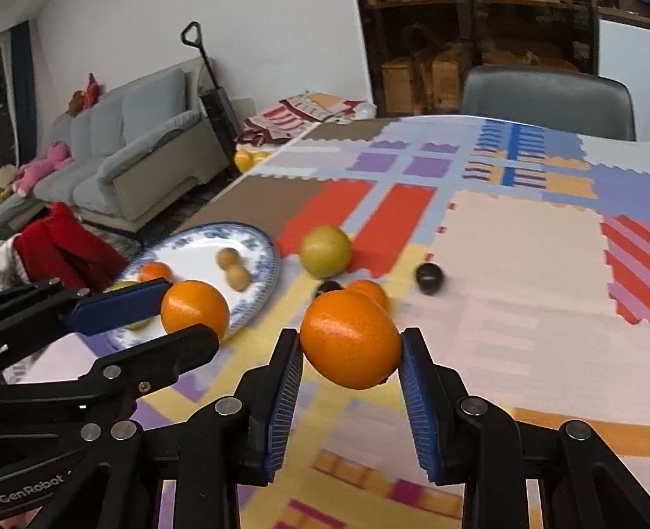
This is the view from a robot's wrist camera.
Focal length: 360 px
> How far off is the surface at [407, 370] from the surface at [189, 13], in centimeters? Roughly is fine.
238 centimeters
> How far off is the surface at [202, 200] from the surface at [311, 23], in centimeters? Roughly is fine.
128 centimeters
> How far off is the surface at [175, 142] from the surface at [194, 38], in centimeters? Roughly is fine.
63 centimeters
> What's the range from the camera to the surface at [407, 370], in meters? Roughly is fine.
0.10 meters
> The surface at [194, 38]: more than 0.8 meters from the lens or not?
Yes
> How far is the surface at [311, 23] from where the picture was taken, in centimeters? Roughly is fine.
145 centimeters
